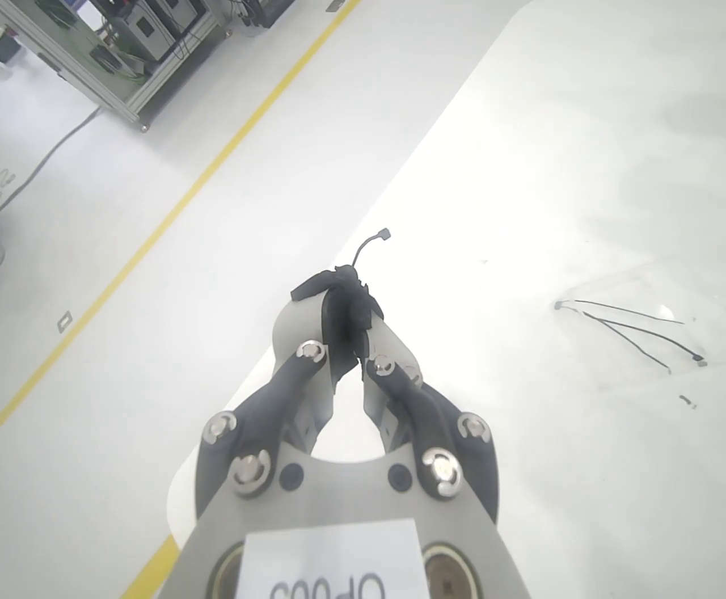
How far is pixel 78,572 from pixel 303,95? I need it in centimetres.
Roughly 278.6 cm.

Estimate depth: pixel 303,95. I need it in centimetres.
167.8 cm, roughly.

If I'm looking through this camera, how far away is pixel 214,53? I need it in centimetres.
227.4 cm from the camera.

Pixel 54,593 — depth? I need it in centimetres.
Somewhere near 113.7 cm.

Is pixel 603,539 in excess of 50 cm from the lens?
No.

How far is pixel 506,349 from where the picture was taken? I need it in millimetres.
Pixel 506,349 sits about 282 mm away.

